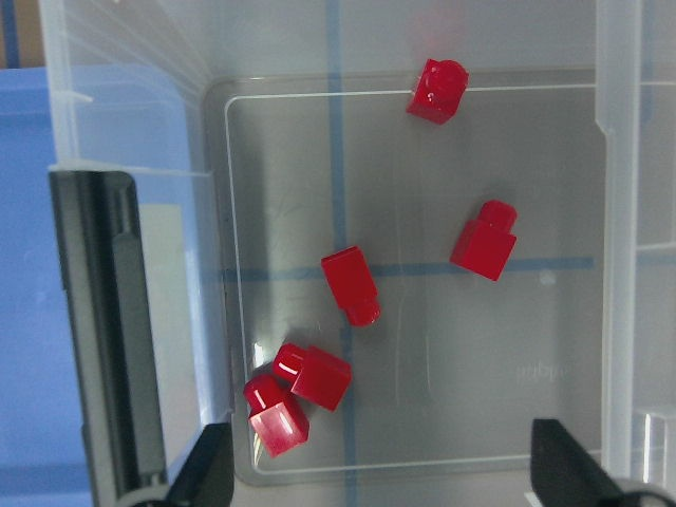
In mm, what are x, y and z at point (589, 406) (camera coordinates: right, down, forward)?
(208, 126, 409)

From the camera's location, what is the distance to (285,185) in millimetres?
381

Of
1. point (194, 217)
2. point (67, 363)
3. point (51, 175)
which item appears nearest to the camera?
point (51, 175)

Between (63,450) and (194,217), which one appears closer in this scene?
(194,217)

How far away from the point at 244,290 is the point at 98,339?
0.175 meters

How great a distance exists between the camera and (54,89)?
20.6 centimetres

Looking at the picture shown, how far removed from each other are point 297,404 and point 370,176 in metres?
0.189

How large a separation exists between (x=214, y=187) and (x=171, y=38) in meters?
0.116

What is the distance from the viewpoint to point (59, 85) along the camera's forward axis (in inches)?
8.08

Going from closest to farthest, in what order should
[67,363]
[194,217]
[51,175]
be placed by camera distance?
[51,175] → [194,217] → [67,363]

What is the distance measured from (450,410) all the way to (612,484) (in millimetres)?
308

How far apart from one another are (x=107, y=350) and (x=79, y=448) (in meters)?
0.241

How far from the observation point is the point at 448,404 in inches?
15.91

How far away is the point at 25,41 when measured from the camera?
364 millimetres

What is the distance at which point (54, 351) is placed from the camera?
390 mm

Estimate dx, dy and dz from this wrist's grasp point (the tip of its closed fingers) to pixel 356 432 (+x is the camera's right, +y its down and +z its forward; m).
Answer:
(0.000, 0.089, 0.244)

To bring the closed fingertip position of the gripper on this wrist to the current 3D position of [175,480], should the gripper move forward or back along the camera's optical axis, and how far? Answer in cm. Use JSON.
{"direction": "back", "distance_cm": 4.6}

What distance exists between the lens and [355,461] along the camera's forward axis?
16.01 inches

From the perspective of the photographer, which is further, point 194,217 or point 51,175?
point 194,217

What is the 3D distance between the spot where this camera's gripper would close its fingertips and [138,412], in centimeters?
12.8

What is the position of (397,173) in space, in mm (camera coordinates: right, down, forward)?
(44, -64, 383)

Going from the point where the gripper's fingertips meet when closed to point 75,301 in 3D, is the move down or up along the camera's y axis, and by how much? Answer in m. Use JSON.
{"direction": "up", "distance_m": 0.037}

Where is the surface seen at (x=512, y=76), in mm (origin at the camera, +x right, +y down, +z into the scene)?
(132, -138, 377)

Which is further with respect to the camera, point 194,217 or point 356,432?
point 356,432

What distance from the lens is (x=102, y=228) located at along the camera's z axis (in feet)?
0.703

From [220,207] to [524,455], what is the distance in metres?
0.324

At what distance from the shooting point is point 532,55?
0.362m
